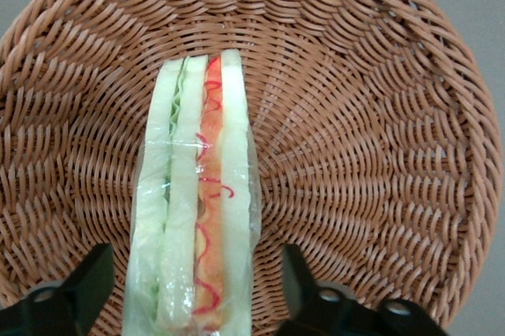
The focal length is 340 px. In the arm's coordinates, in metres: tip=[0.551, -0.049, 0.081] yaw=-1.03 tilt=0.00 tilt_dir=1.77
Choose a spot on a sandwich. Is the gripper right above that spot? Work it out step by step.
Sandwich: pixel (196, 220)
Spot straight below the gripper: (200, 254)
Error right in the image ≈ 0.001 m
Error up in the image ≈ 0.025 m
Image right, in the arm's axes = (cos(yaw), sin(yaw)) = (cos(-1.03), sin(-1.03)) = (0.515, -0.857)
Image up, in the arm's axes = (-sin(yaw), cos(yaw)) = (0.857, 0.515)
Move = error right * image right + error up * image up = 0.001 * (0.515, -0.857) + 0.025 * (0.857, 0.515) = (0.022, 0.012) m
Goal = tip + move = (0.551, -0.049) + (0.022, 0.012) = (0.573, -0.037) m
Distance to move = sqrt(0.022^2 + 0.012^2) = 0.025 m
Lined up (within 0.02 m)? 0.025 >= 0.02, so no
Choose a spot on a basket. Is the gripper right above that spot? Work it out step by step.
Basket: pixel (364, 105)
Spot straight below the gripper: (200, 254)
Error right in the image ≈ 0.102 m
Error up in the image ≈ 0.066 m
Image right, in the arm's axes = (cos(yaw), sin(yaw)) = (cos(-1.03), sin(-1.03)) = (0.515, -0.857)
Image up, in the arm's axes = (-sin(yaw), cos(yaw)) = (0.857, 0.515)
Move = error right * image right + error up * image up = 0.102 * (0.515, -0.857) + 0.066 * (0.857, 0.515) = (0.109, -0.053) m
Goal = tip + move = (0.551, -0.049) + (0.109, -0.053) = (0.660, -0.102) m
Distance to move = sqrt(0.109^2 + (-0.053)^2) = 0.121 m
Lined up (within 0.02 m)? 0.121 >= 0.02, so no
